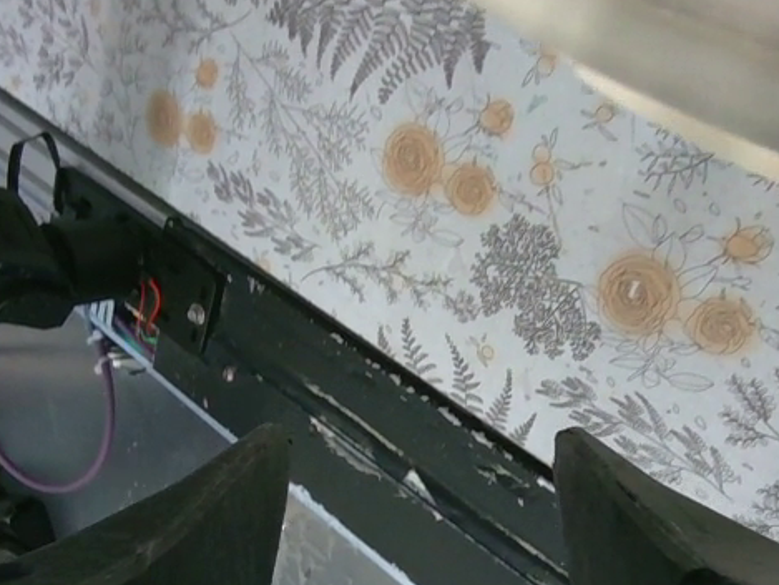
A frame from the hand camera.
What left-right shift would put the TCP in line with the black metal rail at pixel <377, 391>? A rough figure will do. 3 cm left.
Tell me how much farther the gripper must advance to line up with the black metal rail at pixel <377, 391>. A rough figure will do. 19 cm.
